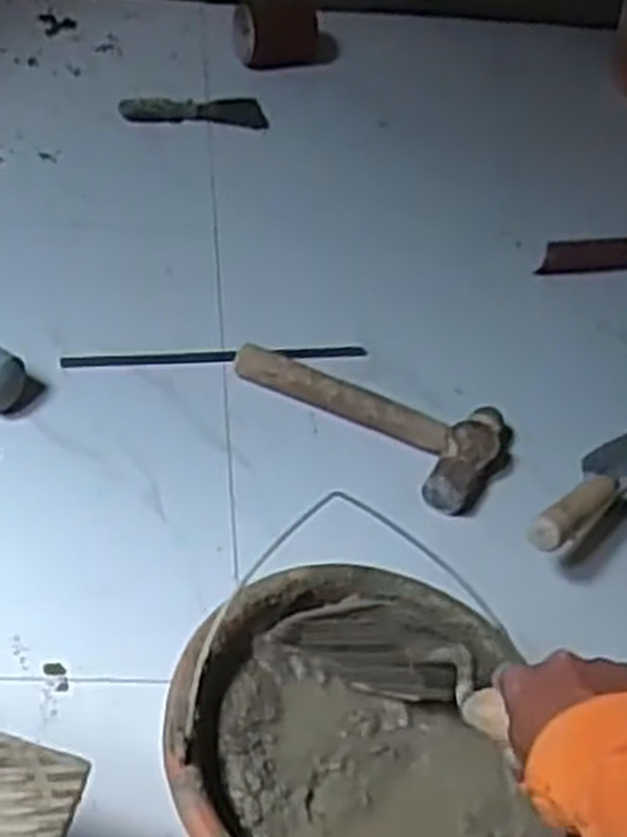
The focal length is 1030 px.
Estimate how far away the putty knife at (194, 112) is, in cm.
144.5
